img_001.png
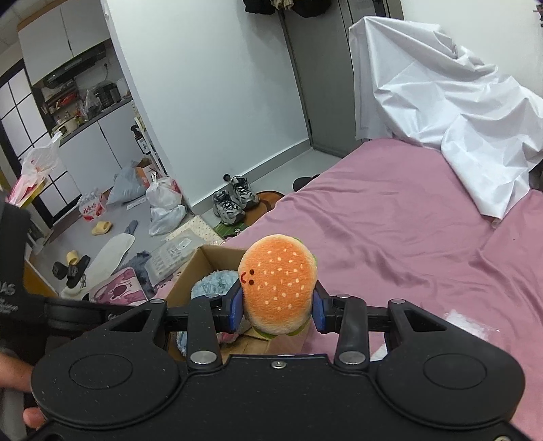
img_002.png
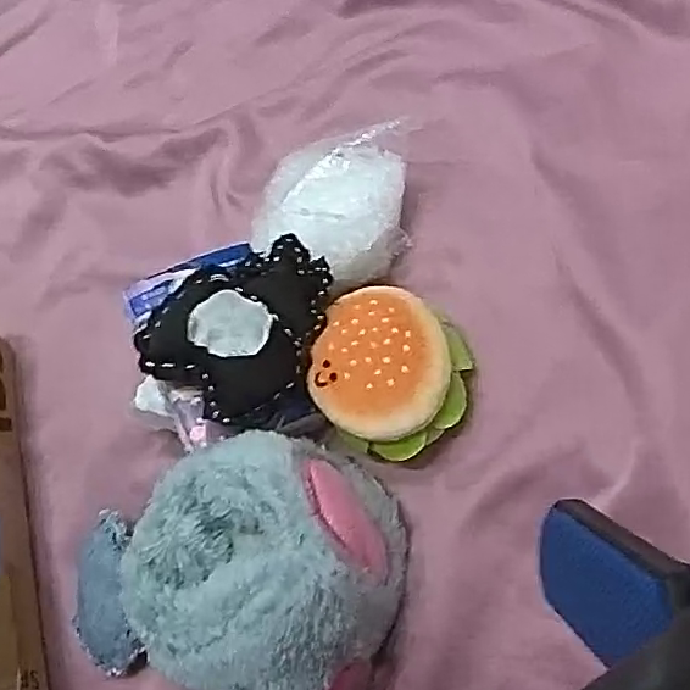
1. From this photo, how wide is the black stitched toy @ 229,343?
5 cm
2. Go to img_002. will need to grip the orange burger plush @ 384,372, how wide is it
5 cm
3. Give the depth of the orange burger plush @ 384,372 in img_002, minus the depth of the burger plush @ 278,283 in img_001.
17 cm
